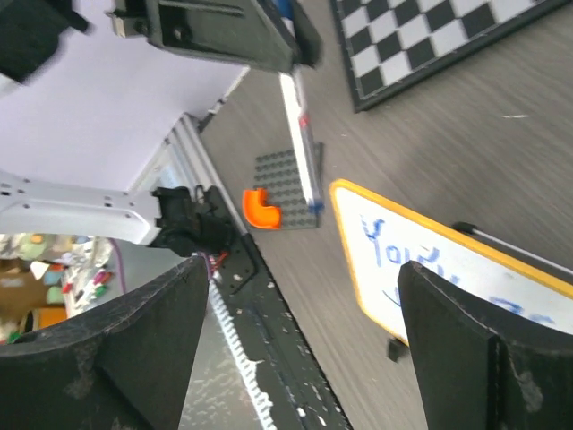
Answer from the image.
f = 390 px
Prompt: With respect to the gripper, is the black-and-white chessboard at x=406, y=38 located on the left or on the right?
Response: right

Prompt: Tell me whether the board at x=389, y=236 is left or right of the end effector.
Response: right

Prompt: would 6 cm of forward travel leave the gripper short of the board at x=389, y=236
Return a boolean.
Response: True

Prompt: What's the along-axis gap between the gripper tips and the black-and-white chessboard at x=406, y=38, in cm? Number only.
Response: 41.6

